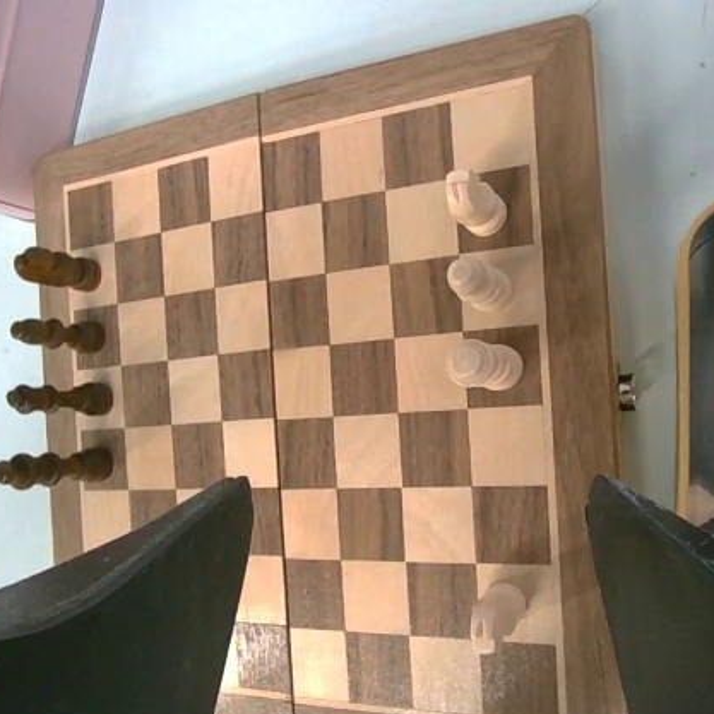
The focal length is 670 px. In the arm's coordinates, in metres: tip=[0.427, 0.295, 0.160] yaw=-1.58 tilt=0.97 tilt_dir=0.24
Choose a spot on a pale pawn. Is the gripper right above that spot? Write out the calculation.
Pale pawn: pixel (478, 363)
Where the gripper would land: (521, 468)
Offset right in the picture ≈ -0.003 m
Offset up in the picture ≈ 0.035 m
Picture right, in the arm's axes = (cos(yaw), sin(yaw)) = (cos(-1.58), sin(-1.58)) = (-0.009, -1.000)
Picture up, in the arm's axes = (-sin(yaw), cos(yaw)) = (1.000, -0.009)
Move = offset right × picture right + offset up × picture up = -0.003 × (-0.009, -1.000) + 0.035 × (1.000, -0.009) = (0.035, 0.003) m
Target = tip + move = (0.427, 0.295) + (0.035, 0.003) = (0.462, 0.298) m
Distance to move = √(0.035² + 0.003²) = 0.035 m
Lined up (within 0.02 m)? 0.035 ≥ 0.02, so no
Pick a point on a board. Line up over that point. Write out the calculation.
Board: pixel (273, 238)
Where the gripper would land: (521, 468)
Offset right in the picture ≈ -0.107 m
Offset up in the picture ≈ 0.099 m
Picture right, in the arm's axes = (cos(yaw), sin(yaw)) = (cos(-1.58), sin(-1.58)) = (-0.009, -1.000)
Picture up, in the arm's axes = (-sin(yaw), cos(yaw)) = (1.000, -0.009)
Move = offset right × picture right + offset up × picture up = -0.107 × (-0.009, -1.000) + 0.099 × (1.000, -0.009) = (0.100, 0.106) m
Target = tip + move = (0.427, 0.295) + (0.100, 0.106) = (0.527, 0.401) m
Distance to move = √(0.100² + 0.106²) = 0.146 m
Lined up to begin with (within 0.02 m)? 0.146 ≥ 0.02, so no
